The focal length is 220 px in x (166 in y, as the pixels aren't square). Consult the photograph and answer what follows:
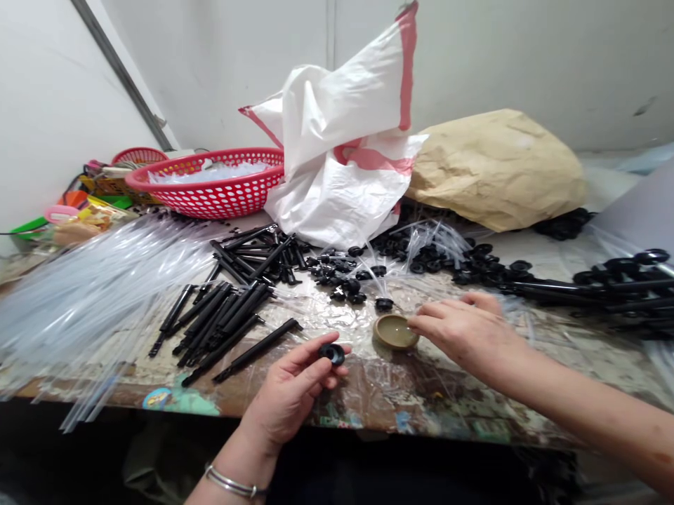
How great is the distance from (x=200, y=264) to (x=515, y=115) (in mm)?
881

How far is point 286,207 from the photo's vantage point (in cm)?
51.7

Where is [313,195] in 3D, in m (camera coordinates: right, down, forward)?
(-0.050, -0.158, 0.469)

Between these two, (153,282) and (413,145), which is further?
(413,145)

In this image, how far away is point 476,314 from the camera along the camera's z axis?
9.59 inches

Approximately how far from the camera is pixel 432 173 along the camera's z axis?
551 millimetres

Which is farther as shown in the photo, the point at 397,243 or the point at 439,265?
the point at 397,243

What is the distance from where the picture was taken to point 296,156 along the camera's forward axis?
1.579ft

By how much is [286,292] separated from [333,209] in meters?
0.23

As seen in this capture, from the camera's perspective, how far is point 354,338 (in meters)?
0.33

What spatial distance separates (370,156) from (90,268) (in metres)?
0.63

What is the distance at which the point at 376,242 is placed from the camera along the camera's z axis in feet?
1.65

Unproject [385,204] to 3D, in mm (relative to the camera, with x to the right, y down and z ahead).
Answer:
(94, -128, 464)

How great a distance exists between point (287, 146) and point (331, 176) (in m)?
0.16

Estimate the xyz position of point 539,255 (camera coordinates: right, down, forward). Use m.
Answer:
(0.407, 0.009, 0.509)

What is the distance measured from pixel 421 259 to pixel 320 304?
22.9cm

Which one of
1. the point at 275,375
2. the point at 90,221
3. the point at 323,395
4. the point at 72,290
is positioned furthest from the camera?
the point at 90,221

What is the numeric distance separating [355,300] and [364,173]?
0.34 meters

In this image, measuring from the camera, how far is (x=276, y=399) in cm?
20.9

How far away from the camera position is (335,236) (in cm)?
45.5

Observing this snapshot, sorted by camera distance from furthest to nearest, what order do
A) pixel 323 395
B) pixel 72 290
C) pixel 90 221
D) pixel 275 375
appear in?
pixel 90 221 > pixel 72 290 > pixel 323 395 > pixel 275 375

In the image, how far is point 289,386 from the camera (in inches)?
8.54

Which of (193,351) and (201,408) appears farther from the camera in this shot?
(193,351)
